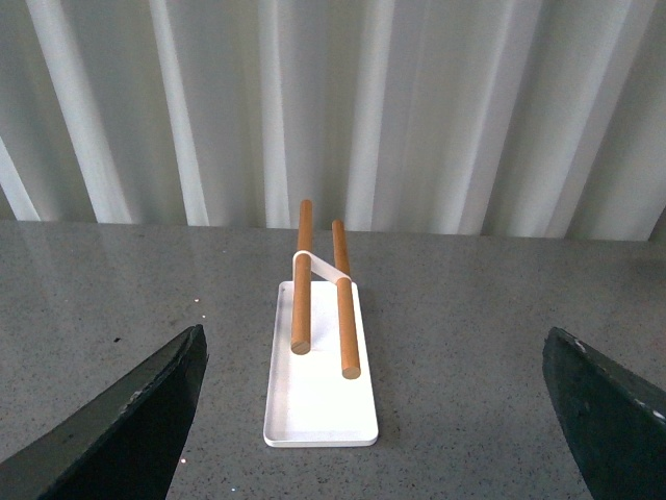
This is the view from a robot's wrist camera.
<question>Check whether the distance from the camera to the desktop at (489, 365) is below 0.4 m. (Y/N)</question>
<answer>N</answer>
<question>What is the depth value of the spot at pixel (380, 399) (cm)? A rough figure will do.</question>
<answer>Around 42 cm.</answer>
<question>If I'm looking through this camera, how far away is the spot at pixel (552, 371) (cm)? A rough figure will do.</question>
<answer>About 10 cm.</answer>
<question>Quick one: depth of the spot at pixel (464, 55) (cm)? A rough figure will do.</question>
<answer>I'd say 61 cm.</answer>
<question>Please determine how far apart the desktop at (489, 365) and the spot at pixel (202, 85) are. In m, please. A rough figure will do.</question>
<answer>The distance is about 0.54 m.</answer>
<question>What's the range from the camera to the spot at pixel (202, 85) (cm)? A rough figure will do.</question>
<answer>60 cm from the camera.</answer>
